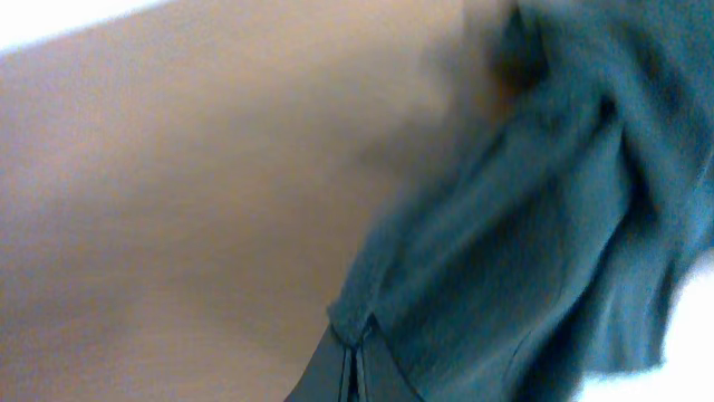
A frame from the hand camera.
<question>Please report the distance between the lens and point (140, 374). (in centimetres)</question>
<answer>21.2 centimetres</answer>
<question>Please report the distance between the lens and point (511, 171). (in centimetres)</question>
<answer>25.4 centimetres</answer>
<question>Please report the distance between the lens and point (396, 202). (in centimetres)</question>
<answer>25.9 centimetres</answer>
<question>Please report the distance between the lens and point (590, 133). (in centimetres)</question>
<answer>26.3 centimetres</answer>
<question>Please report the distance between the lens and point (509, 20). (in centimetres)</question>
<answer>32.2 centimetres</answer>
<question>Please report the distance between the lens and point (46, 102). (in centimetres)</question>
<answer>27.8 centimetres</answer>
